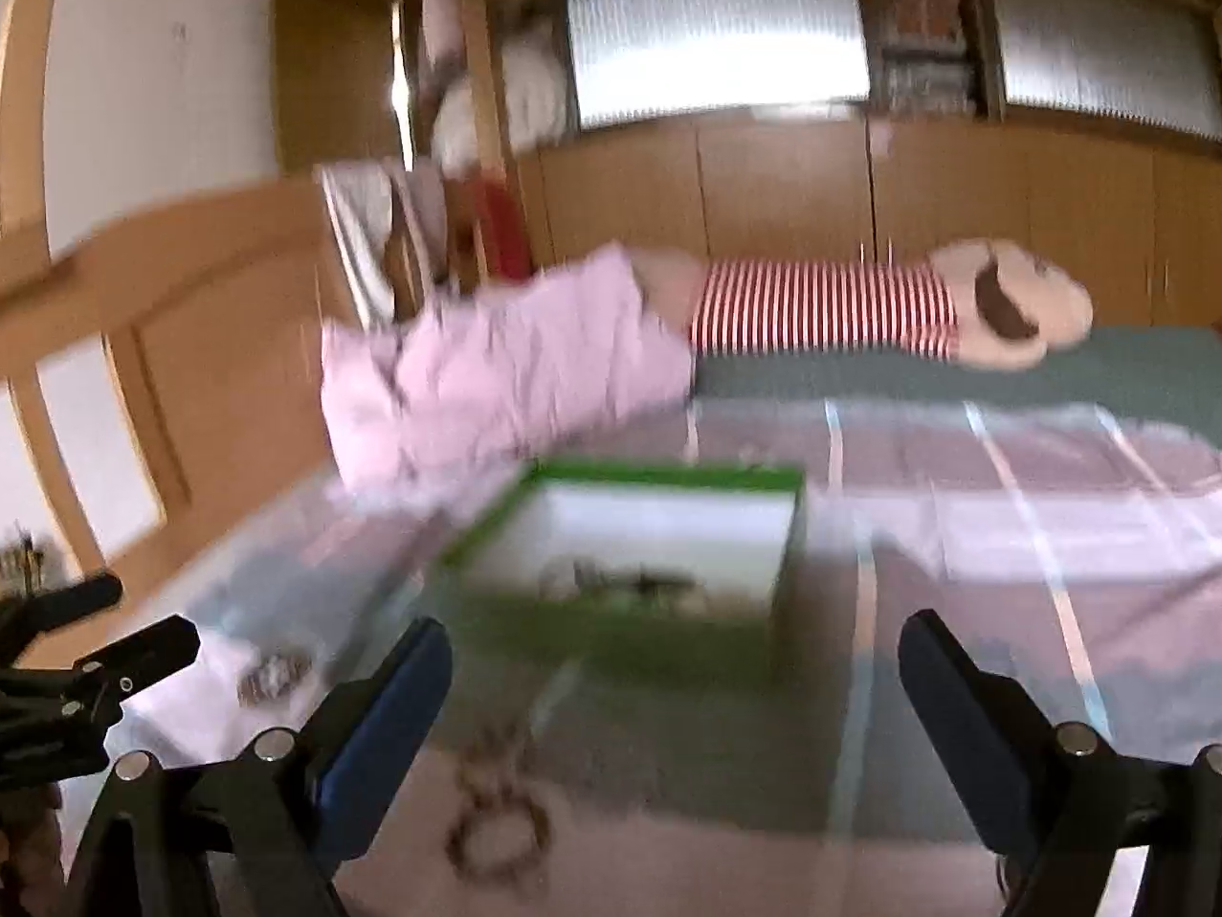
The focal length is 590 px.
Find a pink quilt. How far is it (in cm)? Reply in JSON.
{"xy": [552, 359], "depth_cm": 81.1}
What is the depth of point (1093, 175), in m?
1.02
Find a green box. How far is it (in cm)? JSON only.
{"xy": [727, 519], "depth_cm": 55.7}
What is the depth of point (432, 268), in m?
1.00
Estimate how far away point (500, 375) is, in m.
0.78
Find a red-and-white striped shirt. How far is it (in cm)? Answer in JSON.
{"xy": [754, 307], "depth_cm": 110.6}
